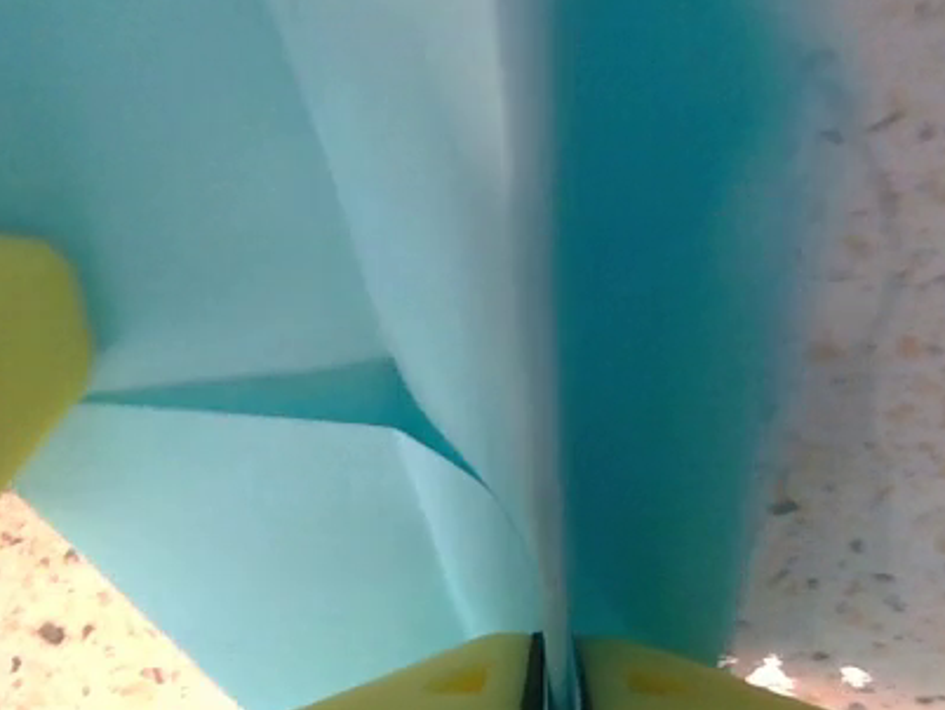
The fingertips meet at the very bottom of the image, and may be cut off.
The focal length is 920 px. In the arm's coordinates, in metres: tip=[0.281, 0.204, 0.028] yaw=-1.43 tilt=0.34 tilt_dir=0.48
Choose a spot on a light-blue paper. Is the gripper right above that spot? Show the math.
Light-blue paper: pixel (384, 88)
Going straight down, the gripper lands at: (572, 605)
Offset right in the image ≈ -0.021 m
Offset up in the image ≈ 0.061 m
Image right, in the arm's axes = (cos(yaw), sin(yaw)) = (cos(-1.43), sin(-1.43)) = (0.140, -0.990)
Image up, in the arm's axes = (-sin(yaw), cos(yaw)) = (0.990, 0.140)
Move = offset right × image right + offset up × image up = -0.021 × (0.140, -0.990) + 0.061 × (0.990, 0.140) = (0.057, 0.029) m
Target = tip + move = (0.281, 0.204) + (0.057, 0.029) = (0.338, 0.233) m
Length of the move = √(0.057² + 0.029²) = 0.064 m
Lined up (within 0.02 m)? 0.064 ≥ 0.02, so no
